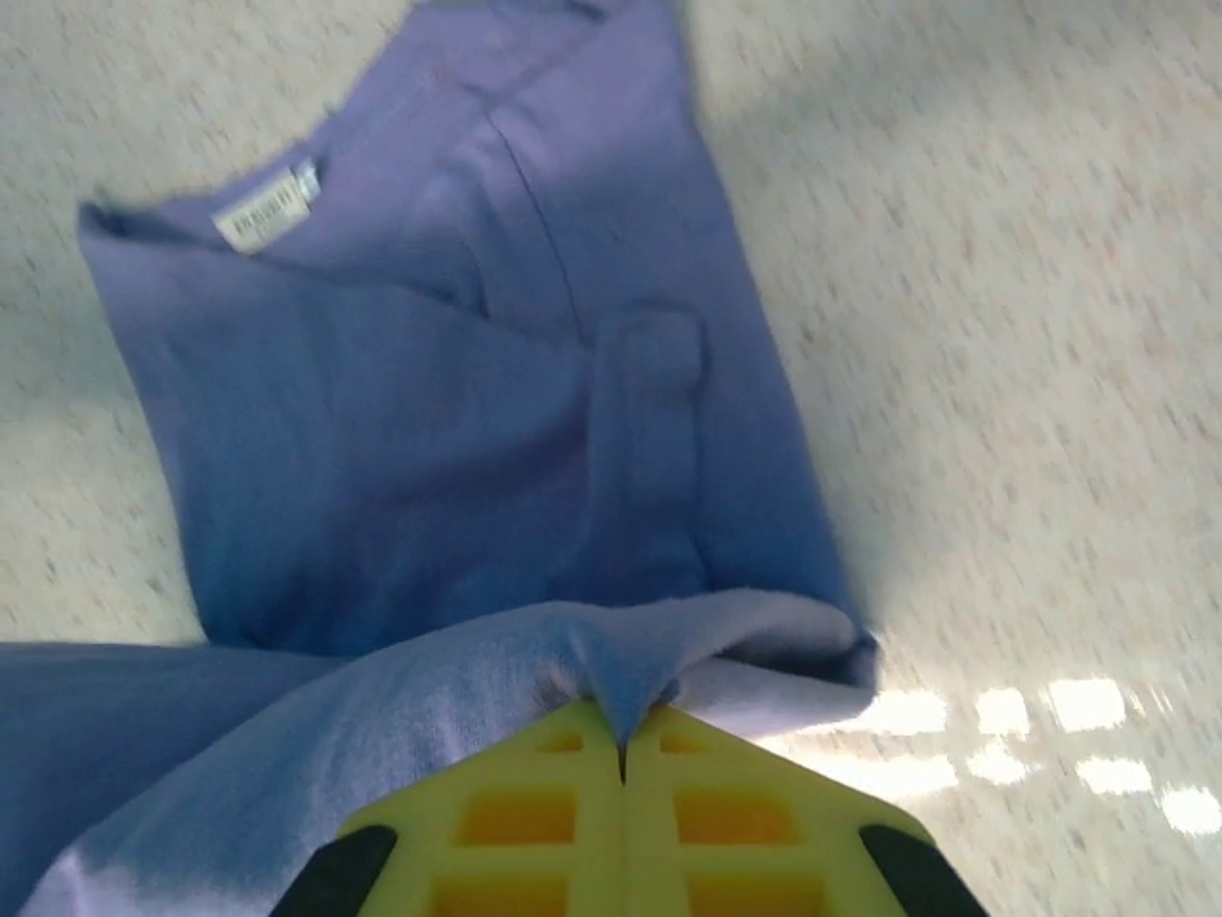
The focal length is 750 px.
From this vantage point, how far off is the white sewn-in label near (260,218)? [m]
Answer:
0.293 meters
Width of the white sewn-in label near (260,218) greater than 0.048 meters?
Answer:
no
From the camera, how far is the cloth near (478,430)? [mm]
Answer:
273 millimeters
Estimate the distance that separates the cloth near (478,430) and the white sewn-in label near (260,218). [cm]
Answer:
12.6 centimeters
